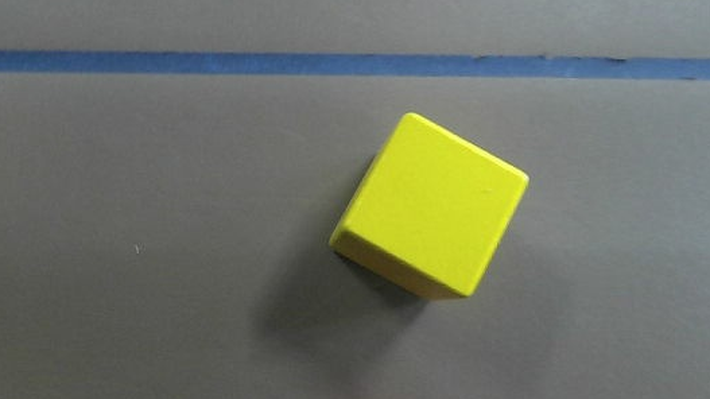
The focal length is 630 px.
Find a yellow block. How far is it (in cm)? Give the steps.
Pixel: (431, 206)
Edge pixels: (365, 176), (495, 246)
Size in the image = sqrt((495 - 365)^2 + (246 - 176)^2) = 148 px
Real size ≈ 5.0 cm
Depth = focal length * real size / size in the image = 630 * 5.0 / 148 = 21.3 cm
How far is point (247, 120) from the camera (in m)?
0.266
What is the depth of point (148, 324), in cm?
25.3
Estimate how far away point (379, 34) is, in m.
0.273
